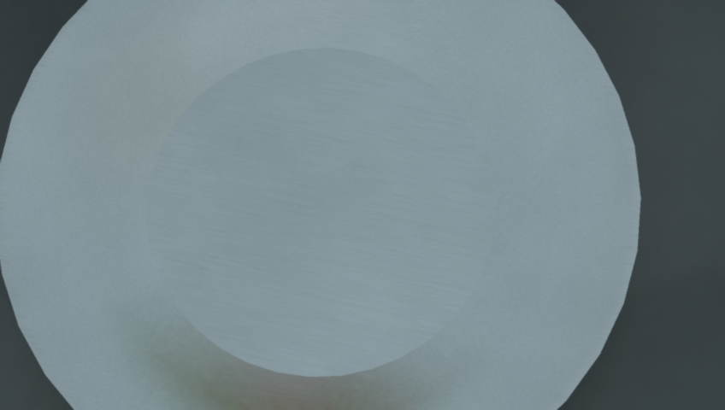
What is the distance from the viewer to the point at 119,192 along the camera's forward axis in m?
0.391

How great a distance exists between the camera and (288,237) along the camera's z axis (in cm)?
39.0

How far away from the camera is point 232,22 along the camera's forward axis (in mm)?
409

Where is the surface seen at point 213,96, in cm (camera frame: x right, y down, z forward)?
(-5.0, -3.7, 40.6)

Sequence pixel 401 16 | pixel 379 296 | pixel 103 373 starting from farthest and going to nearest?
1. pixel 401 16
2. pixel 379 296
3. pixel 103 373

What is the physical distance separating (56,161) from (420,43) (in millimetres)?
127

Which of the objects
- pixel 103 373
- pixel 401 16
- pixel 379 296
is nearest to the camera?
pixel 103 373

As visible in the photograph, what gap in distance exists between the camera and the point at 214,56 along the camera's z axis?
0.408 meters

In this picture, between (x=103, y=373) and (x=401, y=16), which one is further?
(x=401, y=16)

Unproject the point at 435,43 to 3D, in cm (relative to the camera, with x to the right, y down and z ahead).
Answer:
(2.5, -5.5, 40.8)

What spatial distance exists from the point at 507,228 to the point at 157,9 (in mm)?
137

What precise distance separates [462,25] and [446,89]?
22 mm

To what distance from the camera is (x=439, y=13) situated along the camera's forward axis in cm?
40.7

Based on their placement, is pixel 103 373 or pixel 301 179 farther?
pixel 301 179

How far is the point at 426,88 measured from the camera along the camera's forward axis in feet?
1.335

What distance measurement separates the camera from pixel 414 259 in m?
0.387

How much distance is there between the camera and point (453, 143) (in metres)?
0.400

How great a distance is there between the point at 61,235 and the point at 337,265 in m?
0.087

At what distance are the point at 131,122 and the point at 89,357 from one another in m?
0.082

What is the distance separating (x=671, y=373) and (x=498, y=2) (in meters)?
0.133

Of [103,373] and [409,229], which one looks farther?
[409,229]

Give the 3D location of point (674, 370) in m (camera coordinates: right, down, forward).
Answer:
(0.098, 0.052, 0.379)

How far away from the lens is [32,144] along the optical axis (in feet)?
1.250
